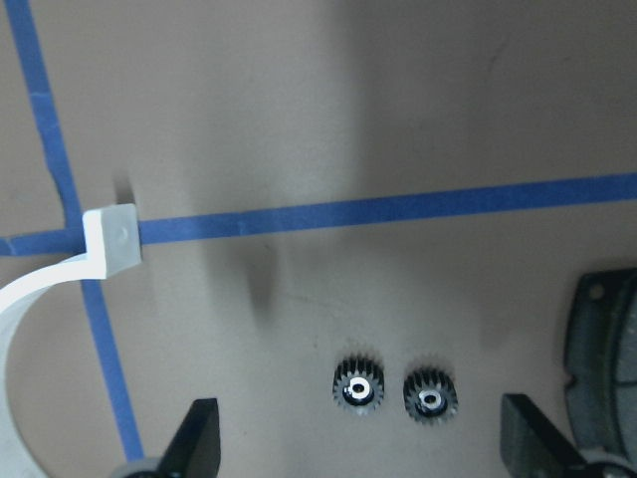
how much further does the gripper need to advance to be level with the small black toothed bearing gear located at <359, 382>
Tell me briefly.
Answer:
Roughly 2 inches.
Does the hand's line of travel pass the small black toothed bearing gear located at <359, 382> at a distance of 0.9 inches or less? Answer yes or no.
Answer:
Yes.
